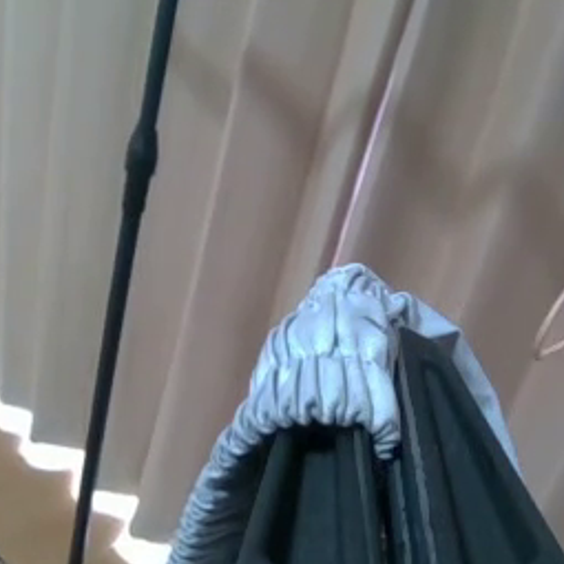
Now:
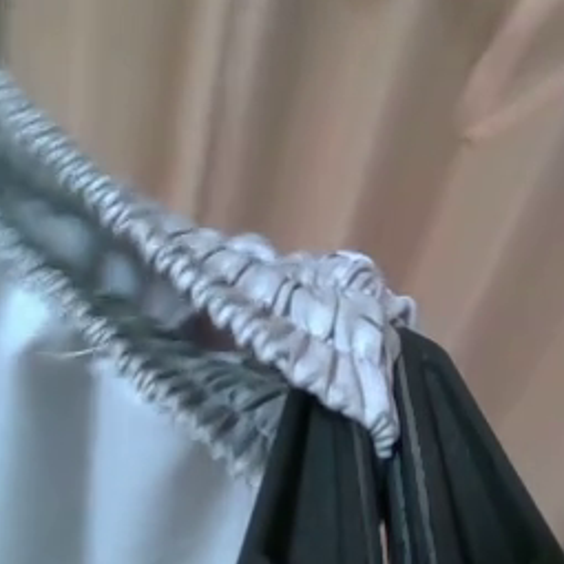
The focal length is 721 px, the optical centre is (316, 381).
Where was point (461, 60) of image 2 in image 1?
[542, 273]
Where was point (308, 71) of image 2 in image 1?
[402, 274]
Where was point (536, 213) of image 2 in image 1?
out of view
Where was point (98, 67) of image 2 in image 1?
[217, 261]
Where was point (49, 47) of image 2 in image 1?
[176, 242]
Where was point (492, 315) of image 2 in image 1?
out of view
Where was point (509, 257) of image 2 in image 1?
out of view
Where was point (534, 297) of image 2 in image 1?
out of view
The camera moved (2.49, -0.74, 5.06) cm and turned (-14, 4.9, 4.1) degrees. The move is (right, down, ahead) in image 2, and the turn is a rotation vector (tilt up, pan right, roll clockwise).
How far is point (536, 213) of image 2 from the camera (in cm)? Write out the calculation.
Same point in image 1: out of view, so can't triangulate
Depth ≈ 77.9 cm
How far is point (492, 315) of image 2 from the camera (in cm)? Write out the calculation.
Same point in image 1: out of view, so can't triangulate
Depth ≈ 87.2 cm
